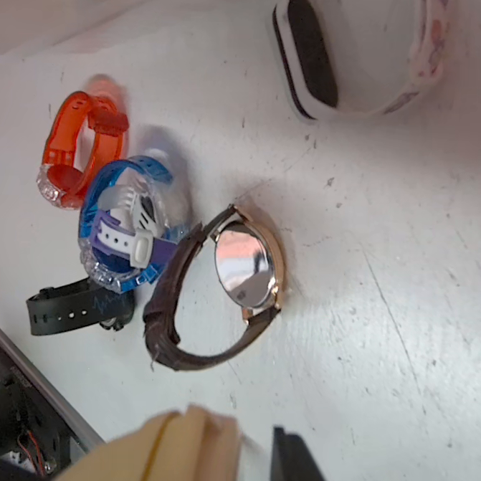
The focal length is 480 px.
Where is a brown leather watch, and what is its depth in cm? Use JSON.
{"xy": [251, 262], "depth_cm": 22.9}
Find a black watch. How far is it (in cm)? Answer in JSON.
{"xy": [69, 307], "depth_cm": 29.5}
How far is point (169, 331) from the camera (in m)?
0.191
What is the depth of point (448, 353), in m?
0.172
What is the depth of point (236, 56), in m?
0.233
